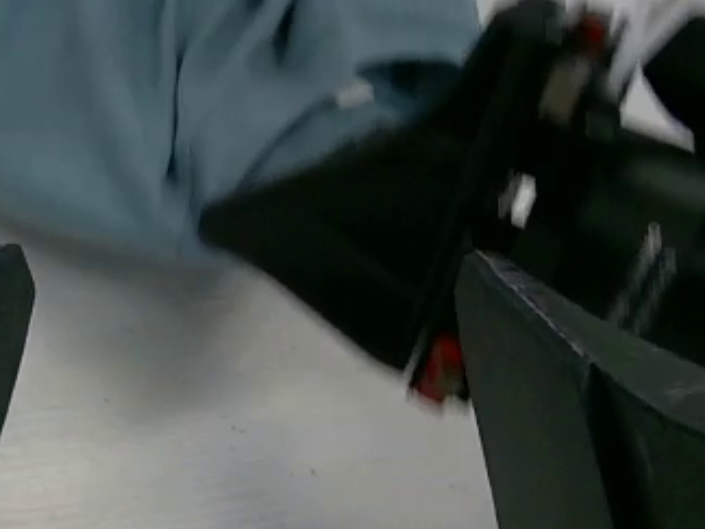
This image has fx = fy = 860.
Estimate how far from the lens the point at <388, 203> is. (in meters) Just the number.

0.223

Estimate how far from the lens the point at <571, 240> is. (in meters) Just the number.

0.198

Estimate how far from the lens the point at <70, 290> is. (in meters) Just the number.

0.324

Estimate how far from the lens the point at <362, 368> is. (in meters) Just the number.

0.368

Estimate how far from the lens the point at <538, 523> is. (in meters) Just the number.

0.111

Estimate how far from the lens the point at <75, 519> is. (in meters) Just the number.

0.294

